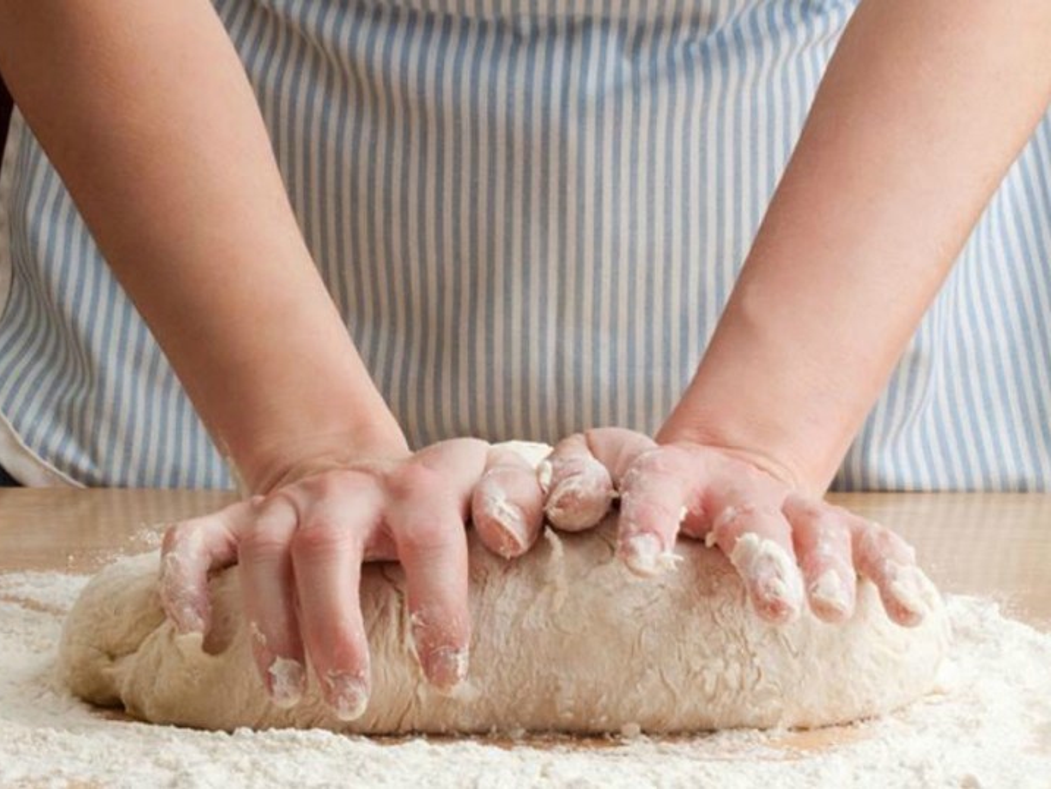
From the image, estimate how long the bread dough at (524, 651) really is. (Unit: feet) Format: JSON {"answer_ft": 1.2}
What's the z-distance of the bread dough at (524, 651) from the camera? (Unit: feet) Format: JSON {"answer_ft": 4.0}
